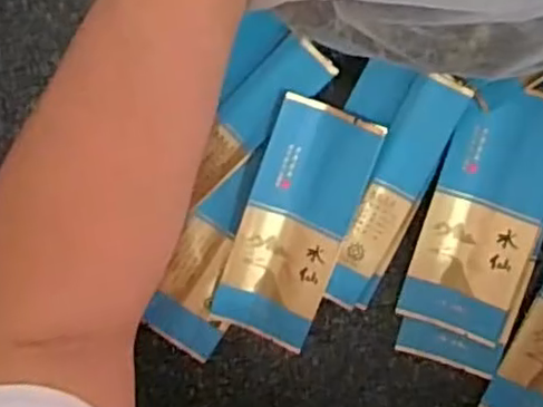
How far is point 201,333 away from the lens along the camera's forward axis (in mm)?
405

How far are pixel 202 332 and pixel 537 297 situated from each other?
7.14 inches

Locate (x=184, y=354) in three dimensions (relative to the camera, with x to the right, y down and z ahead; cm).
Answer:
(-4.9, 8.4, 41.0)

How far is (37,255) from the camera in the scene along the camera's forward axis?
306 millimetres

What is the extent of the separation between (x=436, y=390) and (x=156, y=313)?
16.1 centimetres

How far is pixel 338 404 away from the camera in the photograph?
1.320 feet

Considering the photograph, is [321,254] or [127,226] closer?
[127,226]

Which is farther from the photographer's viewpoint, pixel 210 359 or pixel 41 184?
pixel 210 359

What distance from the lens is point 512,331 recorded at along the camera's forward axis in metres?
0.37

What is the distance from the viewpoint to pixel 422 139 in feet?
1.20

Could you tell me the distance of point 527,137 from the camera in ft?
1.16

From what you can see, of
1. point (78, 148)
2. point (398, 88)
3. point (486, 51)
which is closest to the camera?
point (486, 51)

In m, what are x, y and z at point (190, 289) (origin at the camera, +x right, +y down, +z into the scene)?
(-0.045, 0.047, 0.404)

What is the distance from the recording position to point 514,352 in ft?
1.24

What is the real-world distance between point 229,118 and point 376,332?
139 mm

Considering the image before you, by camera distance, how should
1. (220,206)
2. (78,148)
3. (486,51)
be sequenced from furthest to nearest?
(220,206), (78,148), (486,51)

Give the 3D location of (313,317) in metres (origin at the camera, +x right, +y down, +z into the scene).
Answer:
(0.023, 0.061, 0.391)

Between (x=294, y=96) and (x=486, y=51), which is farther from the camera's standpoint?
(x=294, y=96)

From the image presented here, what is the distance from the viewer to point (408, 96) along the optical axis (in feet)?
1.17

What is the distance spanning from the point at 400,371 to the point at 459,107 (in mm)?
145

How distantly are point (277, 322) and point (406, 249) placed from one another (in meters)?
0.08

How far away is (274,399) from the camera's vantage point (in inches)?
16.03

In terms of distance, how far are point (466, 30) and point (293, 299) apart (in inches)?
7.10
